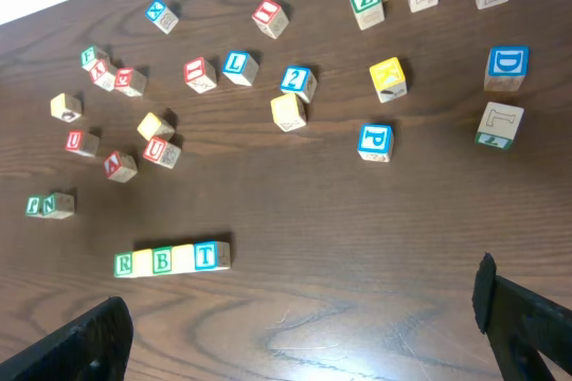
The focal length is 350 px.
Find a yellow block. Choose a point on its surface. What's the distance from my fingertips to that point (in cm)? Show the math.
Where the fingertips would meet: pixel (293, 315), depth ≈ 9.5 cm
Yellow block: pixel (388, 77), depth ≈ 35.2 cm
Ahead = object depth − fingertip depth = 35.2 − 9.5 = 25.7 cm
Right of the fingertips ≈ 9.6 cm
Down from the fingertips ≈ -14.9 cm
Distance = √(ahead² + right² + down²) = √(25.7² + 9.6² + (-14.9)²) = 31.2 cm
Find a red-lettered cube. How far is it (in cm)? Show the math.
Position in the image: (199, 72)
Edges: (185, 83), (213, 69)
Span in pixels = √((213 − 185)² + (83 − 69)²) = 31 px
True span ≈ 4.0 cm
Distance from the camera = focal length × true span / span in pixels = 350 × 4.0 / 31 = 45.2 cm
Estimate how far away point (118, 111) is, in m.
0.529
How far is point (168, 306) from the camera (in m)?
0.421
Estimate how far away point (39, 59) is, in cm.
63.7
